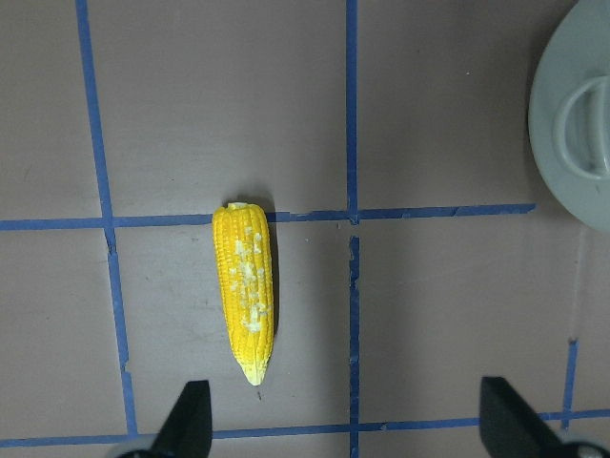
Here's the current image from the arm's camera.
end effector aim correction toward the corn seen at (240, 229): Left by 0.073 metres / up by 0.033 metres.
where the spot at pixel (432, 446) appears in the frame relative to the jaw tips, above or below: Below.
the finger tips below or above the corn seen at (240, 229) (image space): Below.
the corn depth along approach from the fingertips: 0.230 metres.
